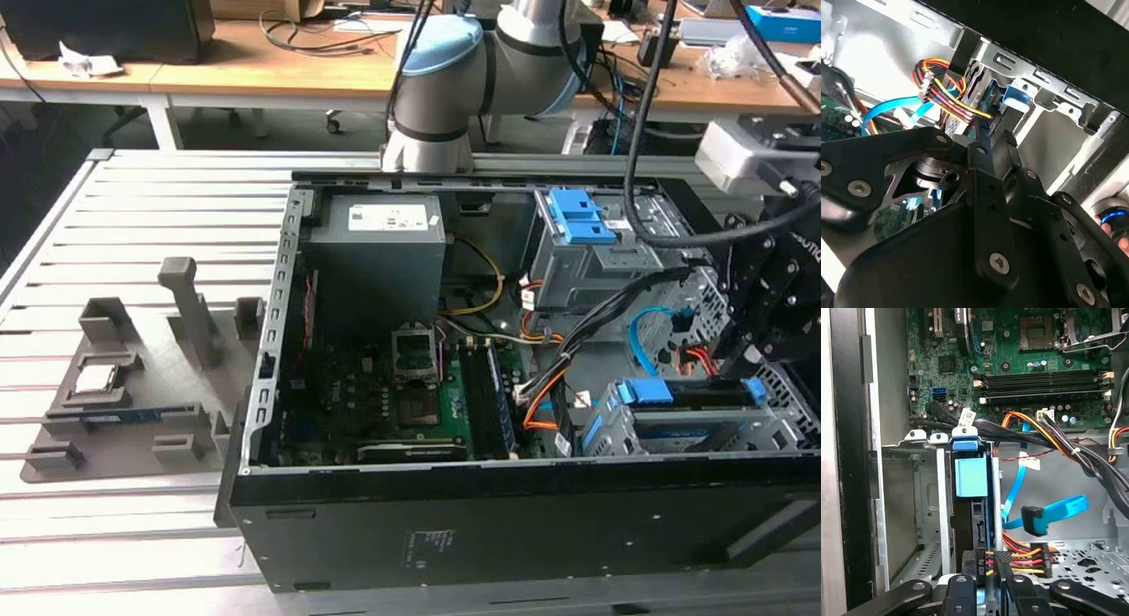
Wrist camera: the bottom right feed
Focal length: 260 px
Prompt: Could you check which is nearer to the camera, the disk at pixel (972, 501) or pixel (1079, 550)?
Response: The disk at pixel (972, 501) is closest.

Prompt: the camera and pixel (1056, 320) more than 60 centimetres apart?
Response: No.

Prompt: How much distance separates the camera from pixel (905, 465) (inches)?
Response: Approximately 11.6 inches.

